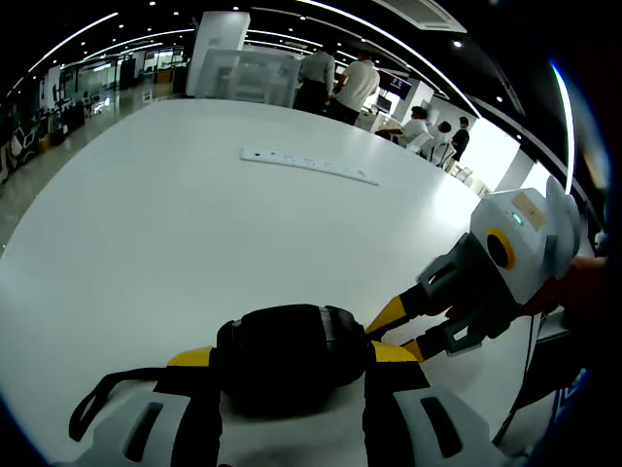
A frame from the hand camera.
**Question:** Which is farther out, the spot at pixel (417, 224) or the spot at pixel (227, 87)? Use a full sentence.
**Answer:** Between the spot at pixel (417, 224) and the spot at pixel (227, 87), the more distant from the lens is the spot at pixel (227, 87).

**Question:** Locate any case with one point.
**Answer:** (293, 351)

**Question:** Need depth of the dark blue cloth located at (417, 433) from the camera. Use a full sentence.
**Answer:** I can't tell, because I don't see any dark blue cloth.

